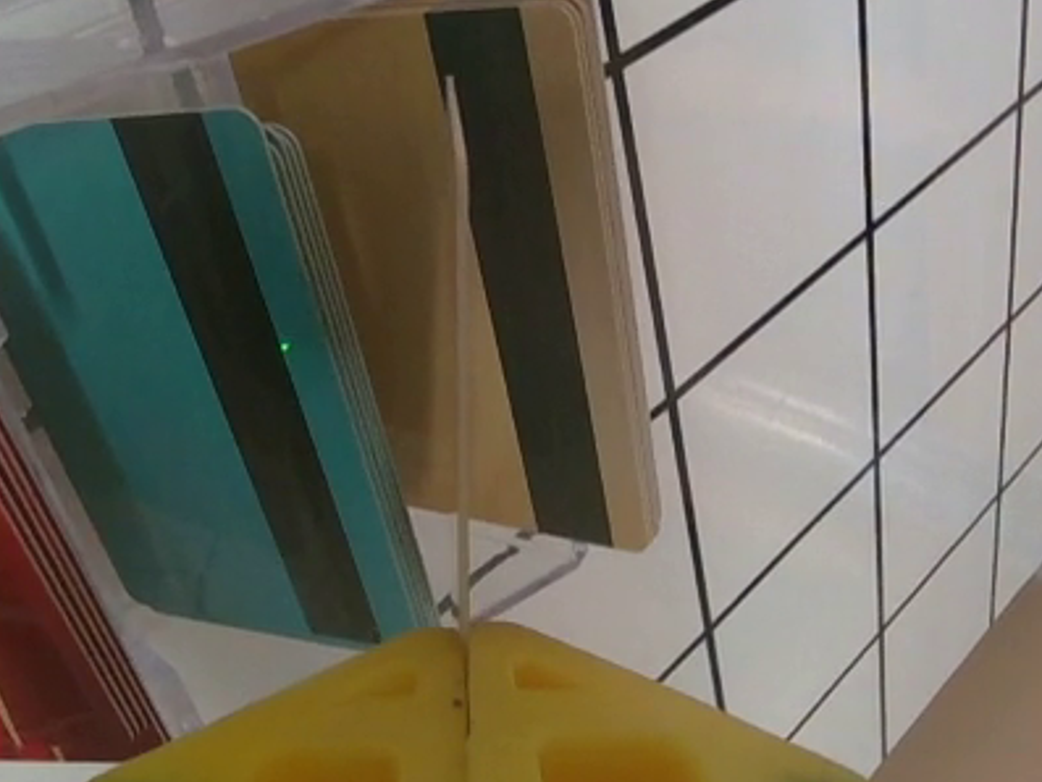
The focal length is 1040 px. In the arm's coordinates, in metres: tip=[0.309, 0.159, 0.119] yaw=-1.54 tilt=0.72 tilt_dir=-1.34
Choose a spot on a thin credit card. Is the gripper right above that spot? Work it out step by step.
Thin credit card: pixel (458, 371)
Spot straight below the gripper: (155, 449)
Error right in the picture: about 0.040 m
Error up in the picture: about 0.005 m
Picture right, in the arm's axes = (cos(yaw), sin(yaw)) = (cos(-1.54), sin(-1.54)) = (0.031, -1.000)
Picture up, in the arm's axes = (-sin(yaw), cos(yaw)) = (1.000, 0.031)
Move = error right * picture right + error up * picture up = 0.040 * (0.031, -1.000) + 0.005 * (1.000, 0.031) = (0.006, -0.040) m
Target = tip + move = (0.309, 0.159) + (0.006, -0.040) = (0.315, 0.119) m
Length of the move = sqrt(0.006^2 + (-0.040)^2) = 0.040 m
Lined up (within 0.02 m)? 0.040 >= 0.02, so no
